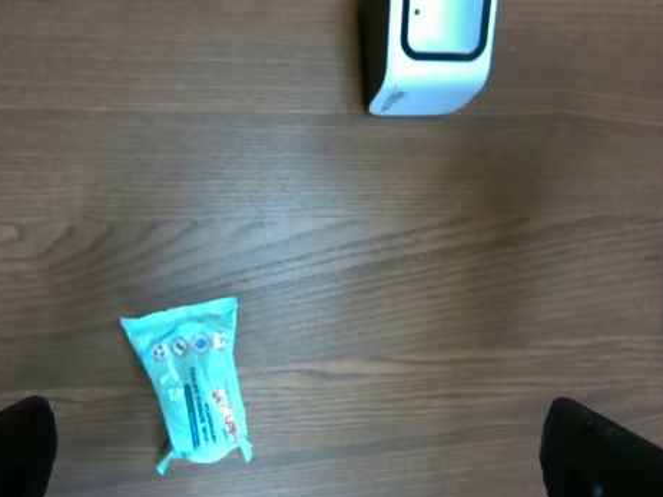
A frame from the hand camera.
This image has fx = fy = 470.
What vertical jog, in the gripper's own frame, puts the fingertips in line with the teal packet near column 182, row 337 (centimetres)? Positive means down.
13.4
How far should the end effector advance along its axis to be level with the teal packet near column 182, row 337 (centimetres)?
21.7
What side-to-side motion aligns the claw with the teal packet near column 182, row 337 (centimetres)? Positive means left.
8.2
